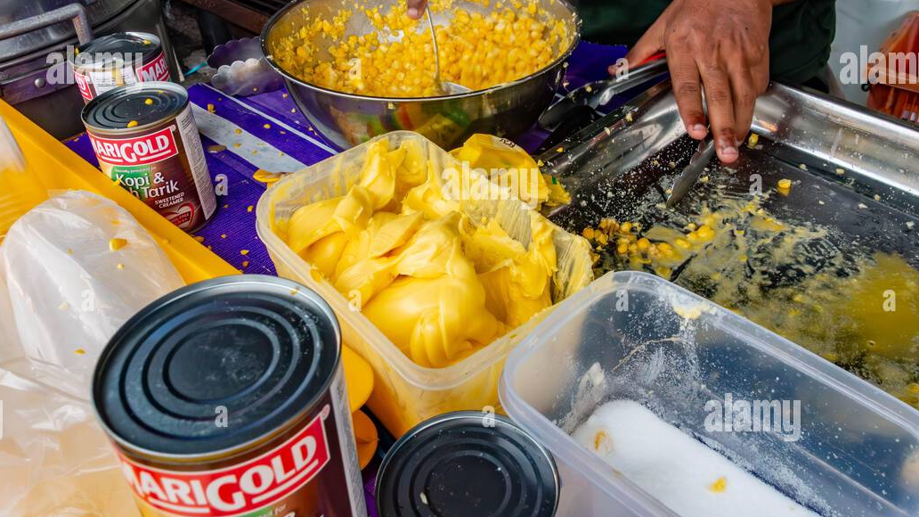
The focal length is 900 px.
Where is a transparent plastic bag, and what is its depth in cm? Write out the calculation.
Pixel: (80, 275)
Endpoints: (31, 356), (122, 209)
Apparent size = sqrt((122 - 31)^2 + (356 - 209)^2) = 173 px
Real size: about 10.8 cm
Distance = focal length * real size / apparent size = 900 * 10.8 / 173 = 56.2 cm
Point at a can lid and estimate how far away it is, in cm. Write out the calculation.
Pixel: (216, 367)
Endpoints: (96, 411), (337, 325)
Apparent size = sqrt((337 - 96)^2 + (411 - 325)^2) = 256 px
Real size: about 10.8 cm
Distance = focal length * real size / apparent size = 900 * 10.8 / 256 = 38.0 cm
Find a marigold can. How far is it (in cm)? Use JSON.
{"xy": [236, 429], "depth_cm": 35.5}
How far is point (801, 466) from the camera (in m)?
0.519
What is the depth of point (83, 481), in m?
0.468
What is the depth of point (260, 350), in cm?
38.7
